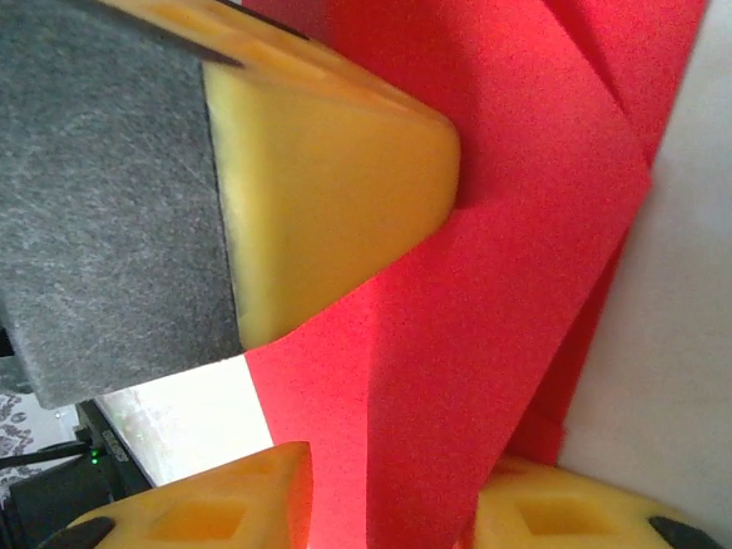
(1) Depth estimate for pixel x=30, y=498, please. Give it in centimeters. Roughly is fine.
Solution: 32 centimeters
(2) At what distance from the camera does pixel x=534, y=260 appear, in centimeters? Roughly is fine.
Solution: 7 centimeters
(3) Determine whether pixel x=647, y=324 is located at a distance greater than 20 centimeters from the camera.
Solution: No
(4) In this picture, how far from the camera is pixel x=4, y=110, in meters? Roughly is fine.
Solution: 0.05 meters
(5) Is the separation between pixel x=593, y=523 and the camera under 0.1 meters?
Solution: Yes
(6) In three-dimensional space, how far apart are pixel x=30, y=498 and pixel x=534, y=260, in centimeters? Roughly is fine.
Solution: 38 centimeters
